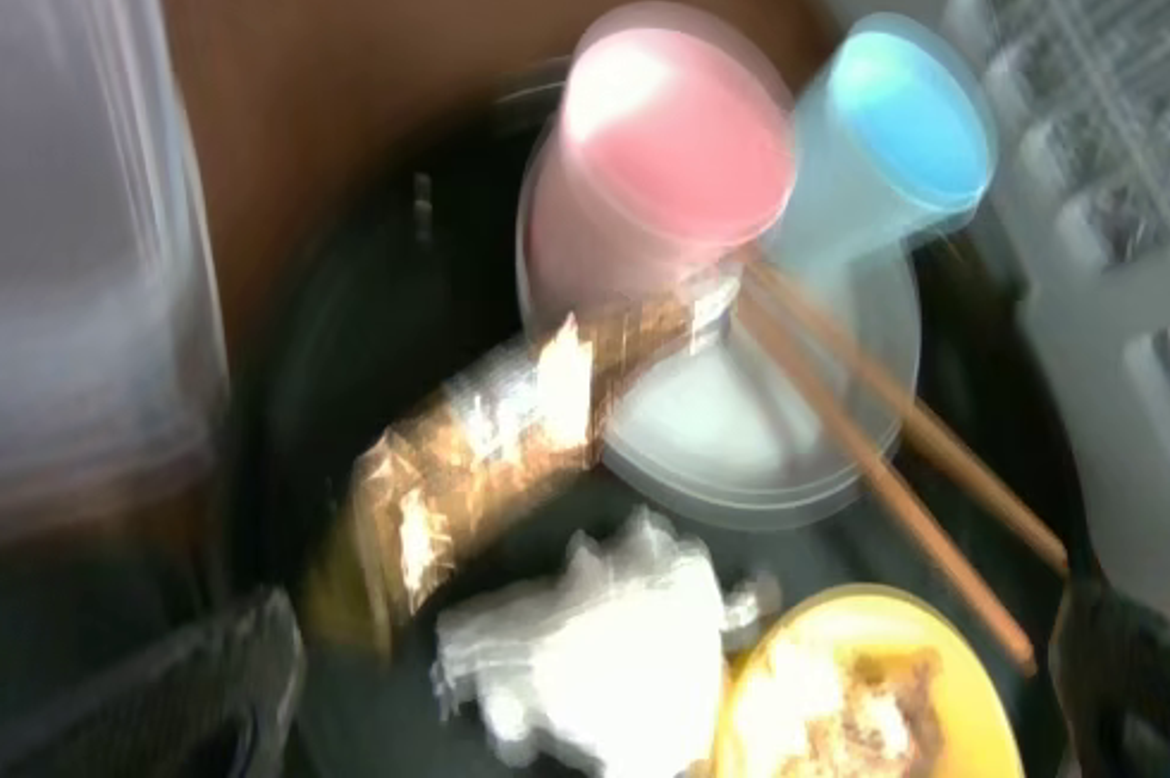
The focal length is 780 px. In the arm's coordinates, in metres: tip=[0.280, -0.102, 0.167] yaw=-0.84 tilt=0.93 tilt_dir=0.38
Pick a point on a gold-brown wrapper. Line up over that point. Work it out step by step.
Gold-brown wrapper: at (493, 447)
Going straight down, the gripper lands at: (447, 652)
Error right in the picture ≈ 0.004 m
Error up in the picture ≈ 0.060 m
Picture right, in the arm's axes = (cos(yaw), sin(yaw)) = (cos(-0.84), sin(-0.84)) = (0.667, -0.745)
Picture up, in the arm's axes = (-sin(yaw), cos(yaw)) = (0.745, 0.667)
Move = error right × picture right + error up × picture up = 0.004 × (0.667, -0.745) + 0.060 × (0.745, 0.667) = (0.047, 0.037) m
New position = tip + move = (0.280, -0.102) + (0.047, 0.037) = (0.327, -0.065) m
Distance to move = √(0.047² + 0.037²) = 0.060 m
Lined up already (within 0.02 m)? 0.060 ≥ 0.02, so no
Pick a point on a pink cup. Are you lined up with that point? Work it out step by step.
Pink cup: at (662, 173)
Going straight down, the gripper lands at: (447, 652)
Error right in the picture ≈ 0.036 m
Error up in the picture ≈ 0.139 m
Picture right, in the arm's axes = (cos(yaw), sin(yaw)) = (cos(-0.84), sin(-0.84)) = (0.667, -0.745)
Picture up, in the arm's axes = (-sin(yaw), cos(yaw)) = (0.745, 0.667)
Move = error right × picture right + error up × picture up = 0.036 × (0.667, -0.745) + 0.139 × (0.745, 0.667) = (0.128, 0.066) m
New position = tip + move = (0.280, -0.102) + (0.128, 0.066) = (0.408, -0.036) m
Distance to move = √(0.128² + 0.066²) = 0.144 m
Lined up (within 0.02 m)? 0.144 ≥ 0.02, so no
